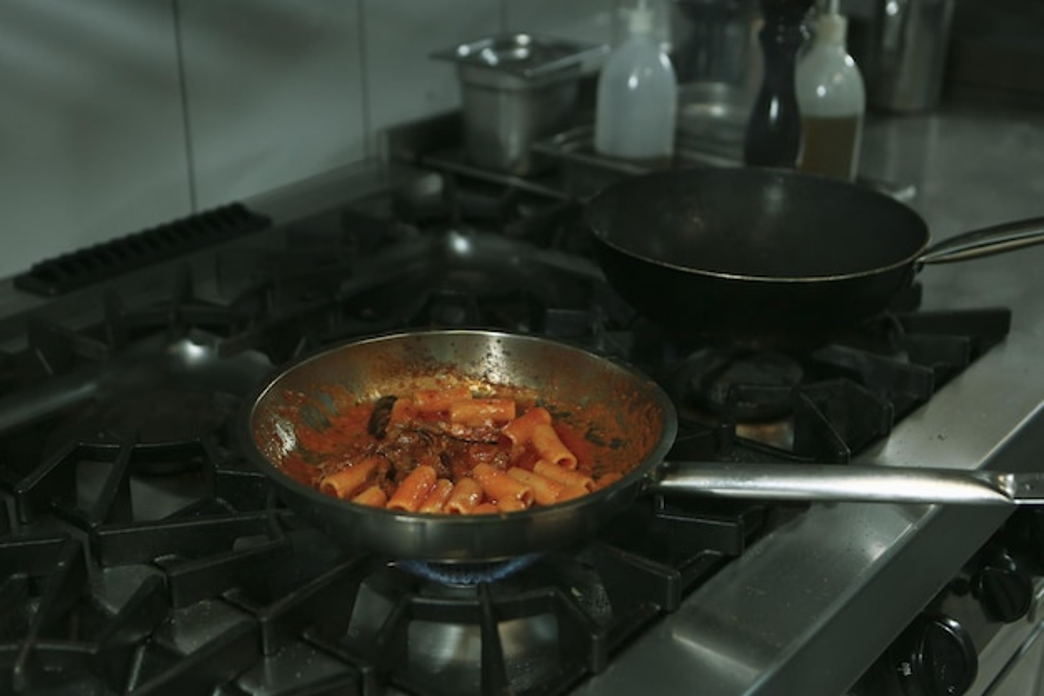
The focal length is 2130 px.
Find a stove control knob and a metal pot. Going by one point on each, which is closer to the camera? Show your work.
Stove control knob: pixel (1003, 588), depth ≈ 154.4 cm
Metal pot: pixel (516, 95), depth ≈ 206.4 cm
Compare the depths: 154.4 < 206.4
Closer: stove control knob
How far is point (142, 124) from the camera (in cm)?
186.7
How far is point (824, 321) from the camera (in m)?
1.58
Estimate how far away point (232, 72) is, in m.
1.94
